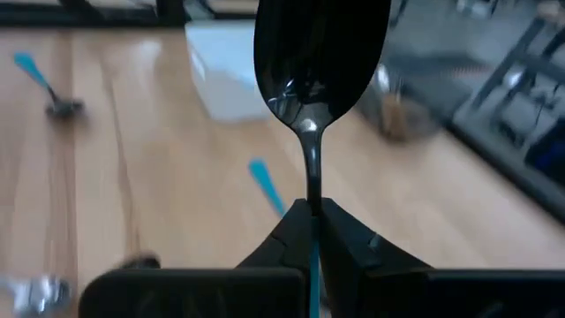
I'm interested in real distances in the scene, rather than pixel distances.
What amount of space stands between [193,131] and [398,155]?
29.1 centimetres

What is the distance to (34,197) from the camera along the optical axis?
0.862 feet

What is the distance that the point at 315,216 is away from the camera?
91mm

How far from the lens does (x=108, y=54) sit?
18.15 inches

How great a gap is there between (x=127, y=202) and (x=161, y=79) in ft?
0.765

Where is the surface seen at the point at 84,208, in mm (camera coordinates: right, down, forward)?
(-187, 46, 264)

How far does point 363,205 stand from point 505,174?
10.10 inches

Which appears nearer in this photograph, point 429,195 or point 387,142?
point 429,195

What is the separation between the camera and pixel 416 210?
13.60 inches

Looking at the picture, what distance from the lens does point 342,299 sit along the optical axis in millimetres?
71

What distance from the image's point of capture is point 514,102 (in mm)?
2567

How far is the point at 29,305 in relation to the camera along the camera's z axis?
7.67 inches

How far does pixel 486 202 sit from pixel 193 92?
1.454 feet

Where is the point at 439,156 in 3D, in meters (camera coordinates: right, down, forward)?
(0.239, -0.005, 0.438)

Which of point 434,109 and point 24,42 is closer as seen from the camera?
point 434,109

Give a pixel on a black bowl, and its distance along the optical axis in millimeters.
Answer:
[320, 61], 100 millimeters

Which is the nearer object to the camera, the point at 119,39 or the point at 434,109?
the point at 434,109

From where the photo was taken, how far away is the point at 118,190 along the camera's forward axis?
286 mm
